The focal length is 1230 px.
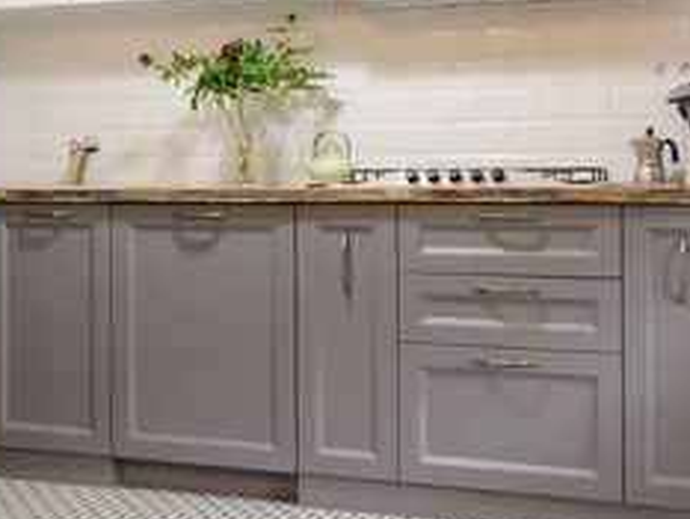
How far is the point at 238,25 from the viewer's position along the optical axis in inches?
164

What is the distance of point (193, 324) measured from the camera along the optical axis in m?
3.62

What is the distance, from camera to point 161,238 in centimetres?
364

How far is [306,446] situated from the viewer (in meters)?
3.53

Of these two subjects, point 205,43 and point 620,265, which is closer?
point 620,265

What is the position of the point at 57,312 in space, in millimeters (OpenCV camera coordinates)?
(-879, 160, 3779)

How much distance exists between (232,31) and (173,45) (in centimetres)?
23

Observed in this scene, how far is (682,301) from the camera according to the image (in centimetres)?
314

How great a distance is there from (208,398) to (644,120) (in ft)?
5.08

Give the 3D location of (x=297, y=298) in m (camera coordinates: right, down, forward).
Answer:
(-0.13, 0.11, 3.50)

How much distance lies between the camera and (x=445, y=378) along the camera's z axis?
3.39 metres

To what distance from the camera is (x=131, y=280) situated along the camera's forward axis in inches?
145

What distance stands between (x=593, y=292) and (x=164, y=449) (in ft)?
4.44

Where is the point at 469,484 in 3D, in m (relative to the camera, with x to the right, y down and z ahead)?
(0.33, 0.60, 3.38)

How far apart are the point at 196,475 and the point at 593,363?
124cm

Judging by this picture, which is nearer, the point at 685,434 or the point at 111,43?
the point at 685,434

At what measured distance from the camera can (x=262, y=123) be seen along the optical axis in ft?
13.6

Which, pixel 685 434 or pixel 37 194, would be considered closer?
pixel 685 434

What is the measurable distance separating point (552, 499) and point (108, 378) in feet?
4.44

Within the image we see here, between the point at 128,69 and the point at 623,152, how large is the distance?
1.75 metres

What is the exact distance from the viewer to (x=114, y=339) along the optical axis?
3716 mm
